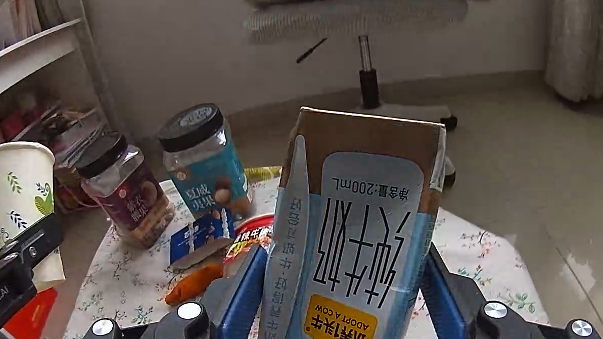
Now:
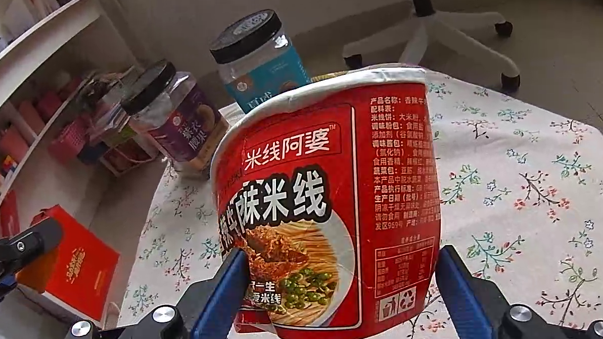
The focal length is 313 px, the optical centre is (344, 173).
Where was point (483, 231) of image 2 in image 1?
hidden
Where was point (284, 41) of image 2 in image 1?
[224, 138]
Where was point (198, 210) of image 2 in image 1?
[134, 278]
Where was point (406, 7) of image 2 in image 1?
[356, 97]
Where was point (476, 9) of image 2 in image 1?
[426, 101]
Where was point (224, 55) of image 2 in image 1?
[169, 145]
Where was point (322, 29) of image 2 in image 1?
[276, 106]
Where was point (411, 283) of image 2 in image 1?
moved
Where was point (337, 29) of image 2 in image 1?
[290, 108]
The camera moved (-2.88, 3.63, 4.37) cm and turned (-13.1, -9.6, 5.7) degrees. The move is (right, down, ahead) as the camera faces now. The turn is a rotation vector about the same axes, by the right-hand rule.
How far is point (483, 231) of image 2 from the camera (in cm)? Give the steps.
Match in image 1: hidden, so can't triangulate
Depth by eye: about 24.6 cm
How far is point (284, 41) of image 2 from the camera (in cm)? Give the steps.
Match in image 1: (224, 138)
Lens distortion: too large to triangulate
Depth by eye: about 33.4 cm
